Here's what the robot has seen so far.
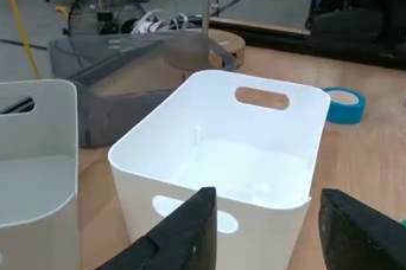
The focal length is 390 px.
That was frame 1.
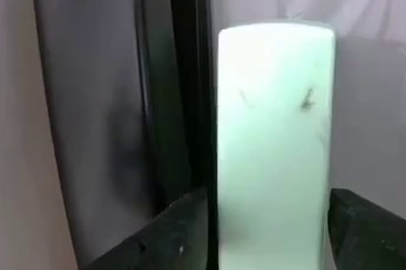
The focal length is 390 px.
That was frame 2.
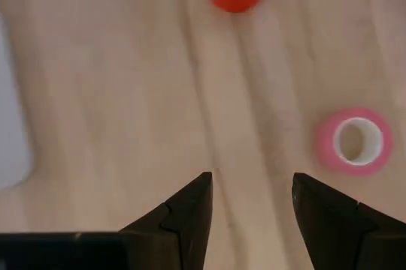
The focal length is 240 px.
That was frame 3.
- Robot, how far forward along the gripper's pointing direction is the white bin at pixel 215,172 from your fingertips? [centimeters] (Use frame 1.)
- 24.9 centimeters.
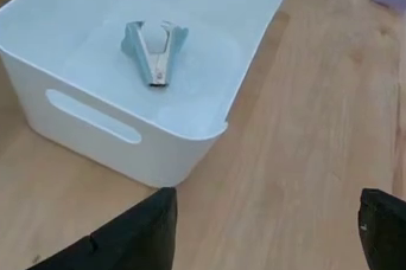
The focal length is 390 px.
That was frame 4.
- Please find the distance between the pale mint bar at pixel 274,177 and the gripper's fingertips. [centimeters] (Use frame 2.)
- 1.7 centimeters.
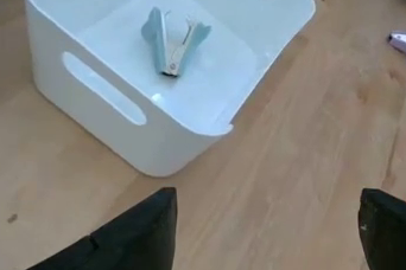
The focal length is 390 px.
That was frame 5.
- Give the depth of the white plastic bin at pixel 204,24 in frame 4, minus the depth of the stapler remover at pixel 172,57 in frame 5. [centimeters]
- 6.5 centimeters.
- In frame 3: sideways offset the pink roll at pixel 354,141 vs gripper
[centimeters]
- 10.5 centimeters to the right.
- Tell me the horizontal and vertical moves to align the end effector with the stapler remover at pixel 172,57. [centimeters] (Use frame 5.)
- 5.6 centimeters to the left / 0.9 centimeters up.
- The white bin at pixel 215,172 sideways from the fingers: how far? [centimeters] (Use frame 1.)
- 2.5 centimeters to the left.
